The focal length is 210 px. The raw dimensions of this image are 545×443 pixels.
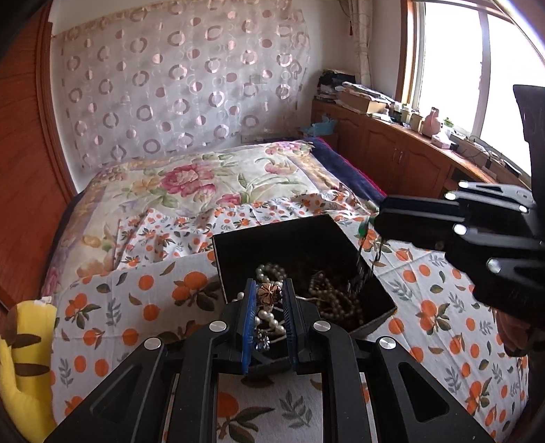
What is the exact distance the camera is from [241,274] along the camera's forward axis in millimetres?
222

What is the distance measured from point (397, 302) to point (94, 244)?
2.679 ft

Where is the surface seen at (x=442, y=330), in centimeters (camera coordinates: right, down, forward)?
(20.4, 12.6, 17.0)

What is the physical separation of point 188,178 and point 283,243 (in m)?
0.88

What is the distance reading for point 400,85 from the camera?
136.0 centimetres

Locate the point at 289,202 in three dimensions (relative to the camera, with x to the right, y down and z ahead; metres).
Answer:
(0.066, -0.075, 0.820)

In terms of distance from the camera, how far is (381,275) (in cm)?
23.7

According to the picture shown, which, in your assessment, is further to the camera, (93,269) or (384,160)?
(384,160)

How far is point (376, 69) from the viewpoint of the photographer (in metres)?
1.50

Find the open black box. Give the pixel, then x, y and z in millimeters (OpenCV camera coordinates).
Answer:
[307, 239], at (38, 19, 235)

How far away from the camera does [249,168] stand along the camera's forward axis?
1.04 meters

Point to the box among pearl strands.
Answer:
(270, 274)

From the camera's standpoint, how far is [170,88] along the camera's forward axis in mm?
1403

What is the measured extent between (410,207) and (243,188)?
0.82m

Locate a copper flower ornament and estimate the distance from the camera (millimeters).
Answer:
(269, 293), 122 millimeters

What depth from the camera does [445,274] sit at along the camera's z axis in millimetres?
234

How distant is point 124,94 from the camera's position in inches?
48.47

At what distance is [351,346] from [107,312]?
0.26 m

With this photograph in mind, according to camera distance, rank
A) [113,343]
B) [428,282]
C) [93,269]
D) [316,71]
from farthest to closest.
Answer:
[316,71]
[93,269]
[428,282]
[113,343]

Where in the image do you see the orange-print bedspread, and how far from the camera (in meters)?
(138,284), 0.212 meters

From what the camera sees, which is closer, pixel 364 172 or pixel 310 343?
pixel 310 343
